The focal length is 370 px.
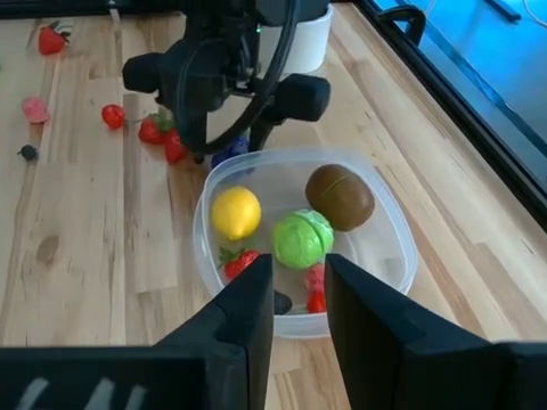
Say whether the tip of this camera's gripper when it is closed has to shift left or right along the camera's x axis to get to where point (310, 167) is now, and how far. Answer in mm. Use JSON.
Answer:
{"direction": "right", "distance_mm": 31}

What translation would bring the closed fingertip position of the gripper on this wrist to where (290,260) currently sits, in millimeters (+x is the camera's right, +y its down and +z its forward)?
(5, 27, 201)

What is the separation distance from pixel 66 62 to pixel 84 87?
0.234ft

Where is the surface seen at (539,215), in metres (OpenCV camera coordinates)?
(0.276, 0.011, 0.385)

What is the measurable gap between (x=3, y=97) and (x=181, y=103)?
0.341 m

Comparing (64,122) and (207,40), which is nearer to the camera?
(207,40)

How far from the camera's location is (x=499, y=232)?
37.5cm

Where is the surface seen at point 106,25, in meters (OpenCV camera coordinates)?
(-0.263, -0.282, 0.575)

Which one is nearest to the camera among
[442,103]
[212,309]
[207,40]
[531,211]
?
[212,309]

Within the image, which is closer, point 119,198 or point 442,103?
point 119,198

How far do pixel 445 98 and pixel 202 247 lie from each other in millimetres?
384

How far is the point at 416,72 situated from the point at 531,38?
3042 mm

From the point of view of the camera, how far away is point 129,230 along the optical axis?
340 mm

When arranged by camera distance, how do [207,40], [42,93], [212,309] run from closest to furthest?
1. [212,309]
2. [207,40]
3. [42,93]

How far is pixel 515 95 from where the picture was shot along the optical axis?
7.551ft

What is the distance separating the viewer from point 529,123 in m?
2.120

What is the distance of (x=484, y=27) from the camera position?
2866 millimetres

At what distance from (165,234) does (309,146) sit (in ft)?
0.599

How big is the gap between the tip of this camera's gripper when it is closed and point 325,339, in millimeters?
205

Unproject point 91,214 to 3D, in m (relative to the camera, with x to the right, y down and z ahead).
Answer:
(-0.173, 0.009, 0.348)

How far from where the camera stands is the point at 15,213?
0.341 metres

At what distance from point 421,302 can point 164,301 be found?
217 mm

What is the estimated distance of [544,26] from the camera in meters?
2.944

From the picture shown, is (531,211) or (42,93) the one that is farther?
(42,93)

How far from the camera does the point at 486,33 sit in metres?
2.810

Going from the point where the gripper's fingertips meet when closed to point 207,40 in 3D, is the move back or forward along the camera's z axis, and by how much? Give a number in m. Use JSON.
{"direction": "forward", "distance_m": 0.155}

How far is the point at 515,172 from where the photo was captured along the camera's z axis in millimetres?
409
